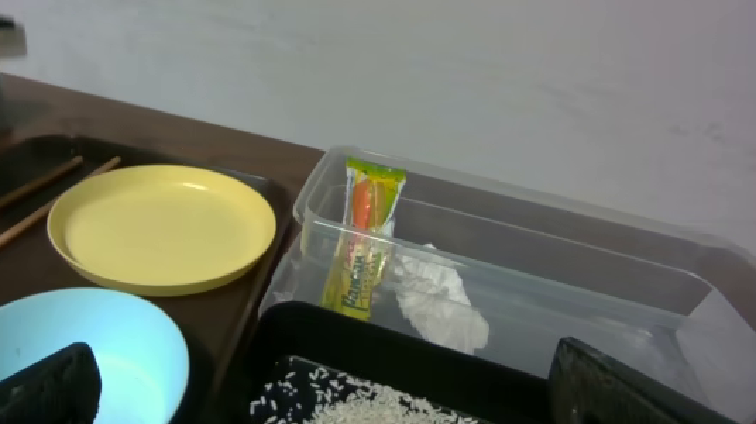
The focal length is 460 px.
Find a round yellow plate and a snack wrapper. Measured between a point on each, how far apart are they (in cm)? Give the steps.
Round yellow plate: at (164, 228), depth ≈ 40.4 cm
Snack wrapper: at (377, 181), depth ≈ 35.6 cm
Offset across the image ≈ 18.5 cm
Depth offset = 40.4 - 35.6 = 4.8 cm
Total distance = √(offset across the image² + depth offset²) = √(18.5² + 4.8²) = 19.1 cm
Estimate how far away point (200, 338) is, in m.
0.307
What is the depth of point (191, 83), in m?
0.623
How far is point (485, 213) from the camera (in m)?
0.378
